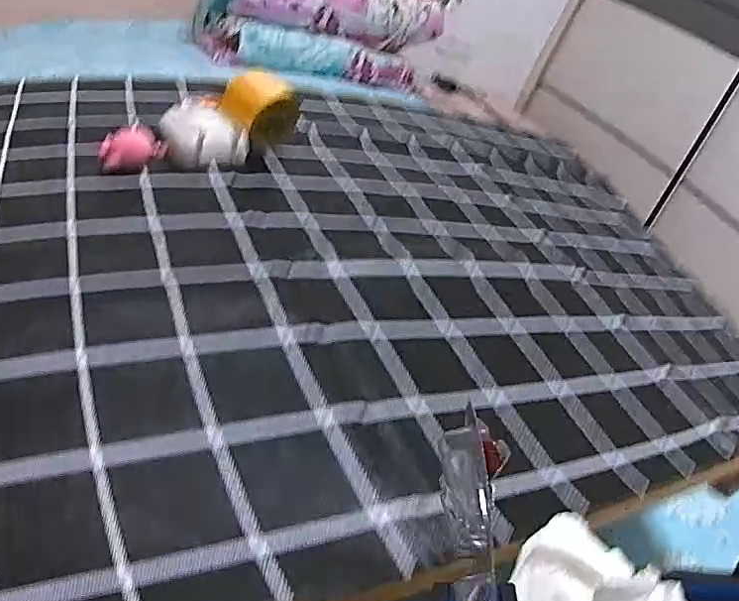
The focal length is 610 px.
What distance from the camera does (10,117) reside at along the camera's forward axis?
39.8cm

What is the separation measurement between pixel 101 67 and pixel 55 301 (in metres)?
1.325

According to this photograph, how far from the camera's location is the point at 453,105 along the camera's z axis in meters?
2.093

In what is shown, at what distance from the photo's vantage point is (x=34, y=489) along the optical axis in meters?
0.187

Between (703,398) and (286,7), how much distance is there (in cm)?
151.4

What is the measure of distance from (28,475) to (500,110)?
7.848 feet

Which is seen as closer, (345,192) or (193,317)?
(193,317)

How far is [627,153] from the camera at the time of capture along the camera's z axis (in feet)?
6.839

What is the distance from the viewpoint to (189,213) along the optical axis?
352 millimetres

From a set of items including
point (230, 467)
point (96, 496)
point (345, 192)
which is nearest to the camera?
point (96, 496)

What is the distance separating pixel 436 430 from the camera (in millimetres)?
268

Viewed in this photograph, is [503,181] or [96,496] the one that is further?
[503,181]

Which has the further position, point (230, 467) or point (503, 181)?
point (503, 181)

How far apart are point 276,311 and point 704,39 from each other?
2.124 m

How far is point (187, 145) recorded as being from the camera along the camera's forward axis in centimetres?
39.5

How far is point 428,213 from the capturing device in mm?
443

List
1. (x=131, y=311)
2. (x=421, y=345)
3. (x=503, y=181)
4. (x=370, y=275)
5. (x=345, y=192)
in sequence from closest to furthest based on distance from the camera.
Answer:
(x=131, y=311), (x=421, y=345), (x=370, y=275), (x=345, y=192), (x=503, y=181)

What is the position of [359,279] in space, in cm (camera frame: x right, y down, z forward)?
(-0.6, -1.2, 34.7)

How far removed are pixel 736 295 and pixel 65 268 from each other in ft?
6.285

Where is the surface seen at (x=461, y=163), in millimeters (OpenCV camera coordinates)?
(80, -129, 553)

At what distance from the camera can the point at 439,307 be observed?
1.149 ft

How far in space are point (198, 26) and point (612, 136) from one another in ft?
4.964

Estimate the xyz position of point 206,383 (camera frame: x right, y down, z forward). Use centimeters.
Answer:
(-7.0, 3.2, 25.1)
